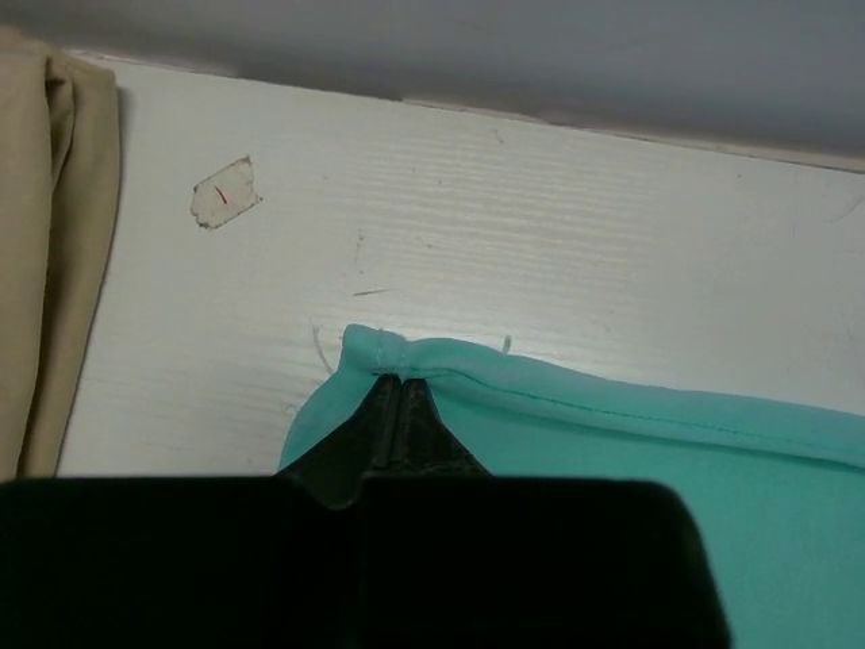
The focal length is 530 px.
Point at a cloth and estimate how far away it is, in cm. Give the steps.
Position in the image: (58, 100)
Opposite edges: (60, 52), (60, 449)
Size in the image = 449 - 52 = 397 px
Actual size ≈ 13.9 cm
Depth = focal length · actual size / size in the image = 530 · 13.9 / 397 = 18.6 cm
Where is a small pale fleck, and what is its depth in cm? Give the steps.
Position in the image: (223, 195)
Opposite edges: (192, 214), (254, 177)
Size in the image = √((254 - 192)² + (214 - 177)²) = 72 px
Actual size ≈ 2.8 cm
Depth = focal length · actual size / size in the image = 530 · 2.8 / 72 = 20.6 cm
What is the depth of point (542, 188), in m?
0.21
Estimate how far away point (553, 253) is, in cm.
20.3
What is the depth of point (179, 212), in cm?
20.5
